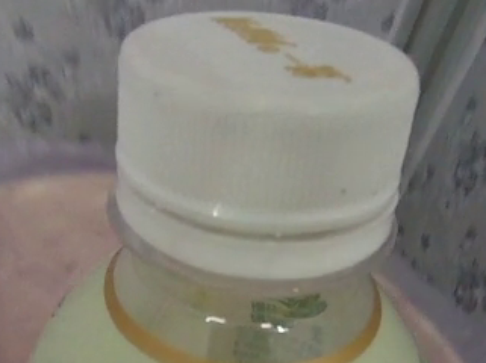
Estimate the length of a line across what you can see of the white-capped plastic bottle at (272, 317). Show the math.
Actual span: about 4.2 cm
Endpoints: (55, 317), (397, 317)
Span in the image = 397 - 55 = 342 px
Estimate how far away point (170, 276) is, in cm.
6.2
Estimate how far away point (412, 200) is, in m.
0.465
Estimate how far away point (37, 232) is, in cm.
24.3
